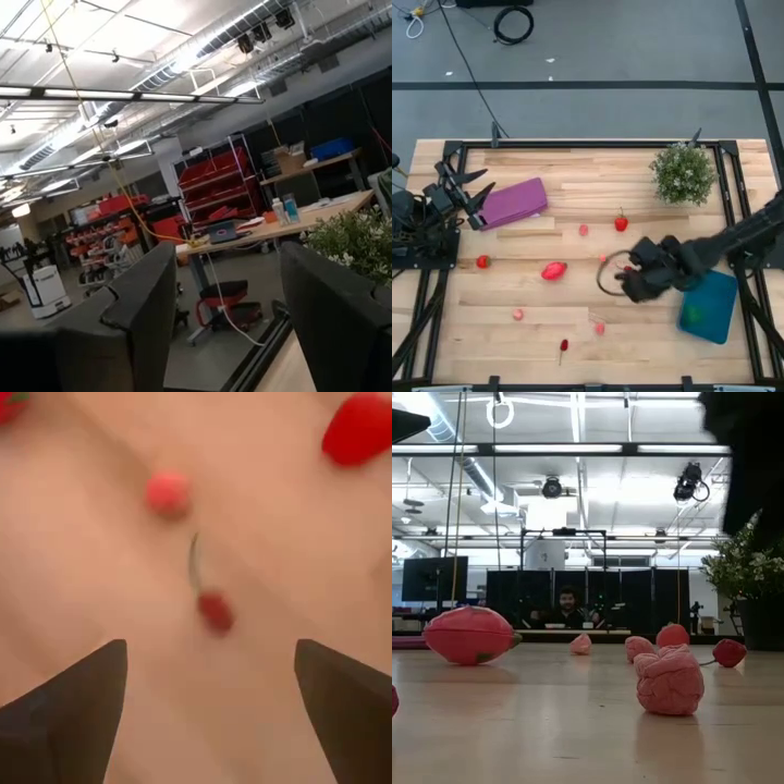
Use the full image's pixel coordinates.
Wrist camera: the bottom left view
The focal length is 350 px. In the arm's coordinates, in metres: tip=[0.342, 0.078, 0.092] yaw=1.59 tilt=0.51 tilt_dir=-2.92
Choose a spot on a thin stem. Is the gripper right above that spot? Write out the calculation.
Thin stem: pixel (194, 564)
Spot straight below the gripper: (221, 643)
Offset right in the picture ≈ -0.016 m
Offset up in the picture ≈ 0.049 m
Picture right, in the arm's axes = (cos(yaw), sin(yaw)) = (cos(1.59), sin(1.59)) = (-0.019, 1.000)
Picture up, in the arm's axes = (-sin(yaw), cos(yaw)) = (-1.000, -0.019)
Move = offset right × picture right + offset up × picture up = -0.016 × (-0.019, 1.000) + 0.049 × (-1.000, -0.019) = (-0.049, -0.017) m
Goal = tip + move = (0.342, 0.078) + (-0.049, -0.017) = (0.293, 0.061) m
Length of the move = √((-0.049)² + (-0.017)²) = 0.052 m
Lined up (within 0.02 m)? 0.052 ≥ 0.02, so no
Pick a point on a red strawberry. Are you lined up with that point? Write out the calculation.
Red strawberry: pixel (365, 427)
Spot straight below the gripper: (221, 643)
Offset right in the picture ≈ 0.082 m
Offset up in the picture ≈ 0.119 m
Picture right, in the arm's axes = (cos(yaw), sin(yaw)) = (cos(1.59), sin(1.59)) = (-0.019, 1.000)
Picture up, in the arm's axes = (-sin(yaw), cos(yaw)) = (-1.000, -0.019)
Move = offset right × picture right + offset up × picture up = 0.082 × (-0.019, 1.000) + 0.119 × (-1.000, -0.019) = (-0.121, 0.080) m
Goal = tip + move = (0.342, 0.078) + (-0.121, 0.080) = (0.221, 0.158) m
Length of the move = √((-0.121)² + 0.080²) = 0.145 m
Lined up (within 0.02 m)? 0.145 ≥ 0.02, so no
